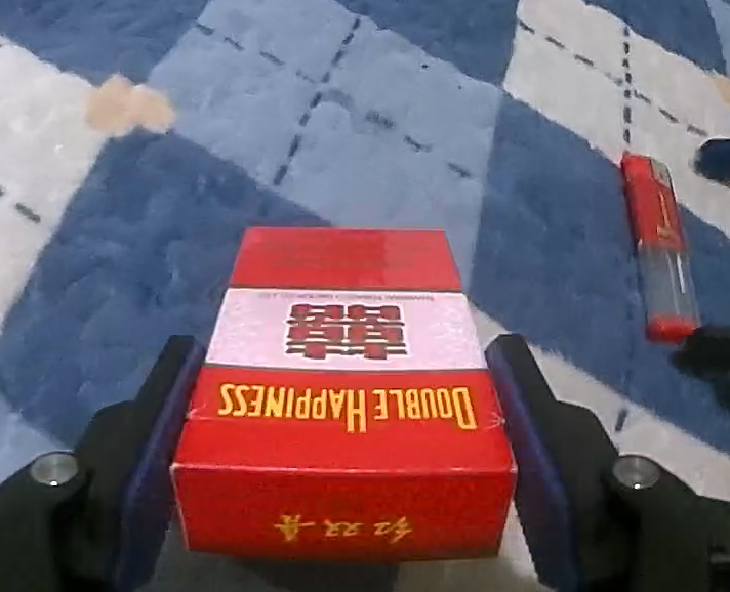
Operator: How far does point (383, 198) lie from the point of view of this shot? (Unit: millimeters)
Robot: Depth: 207 mm.
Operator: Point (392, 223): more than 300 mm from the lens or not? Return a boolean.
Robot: False
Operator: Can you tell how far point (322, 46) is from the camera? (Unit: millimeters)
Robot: It's about 235 mm away.
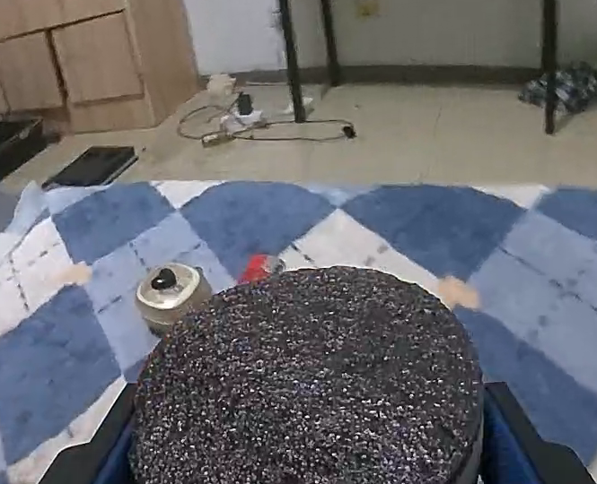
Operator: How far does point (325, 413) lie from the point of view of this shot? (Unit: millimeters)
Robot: Depth: 97 mm.
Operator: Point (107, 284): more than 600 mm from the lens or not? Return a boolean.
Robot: False
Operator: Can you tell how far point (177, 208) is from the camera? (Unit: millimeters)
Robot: It's about 512 mm away.
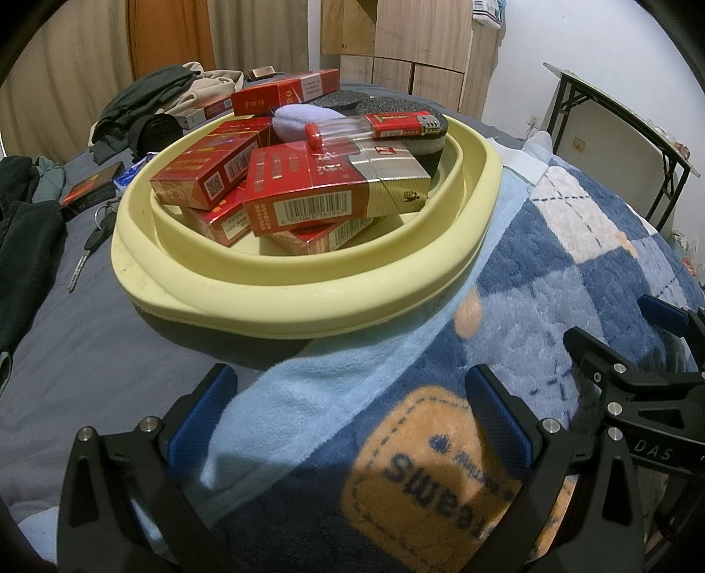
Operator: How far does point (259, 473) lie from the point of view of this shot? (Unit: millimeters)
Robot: Depth: 81 mm.
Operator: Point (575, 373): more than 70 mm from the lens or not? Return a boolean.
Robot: True
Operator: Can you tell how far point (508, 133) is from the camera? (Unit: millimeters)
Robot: It's about 1499 mm away.
